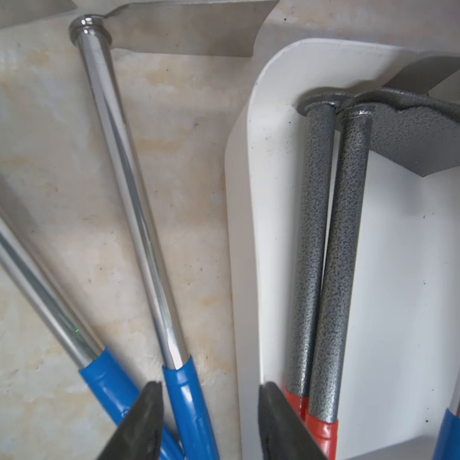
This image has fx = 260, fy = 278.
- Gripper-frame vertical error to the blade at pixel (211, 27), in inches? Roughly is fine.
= 5 up
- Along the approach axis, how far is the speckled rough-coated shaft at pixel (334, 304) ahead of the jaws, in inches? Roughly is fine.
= 4
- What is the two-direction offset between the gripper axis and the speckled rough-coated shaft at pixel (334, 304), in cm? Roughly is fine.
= 10 to the right, 5 down
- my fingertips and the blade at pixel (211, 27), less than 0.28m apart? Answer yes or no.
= yes
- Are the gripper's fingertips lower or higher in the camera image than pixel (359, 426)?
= higher
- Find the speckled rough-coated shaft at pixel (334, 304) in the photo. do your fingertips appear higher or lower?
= lower
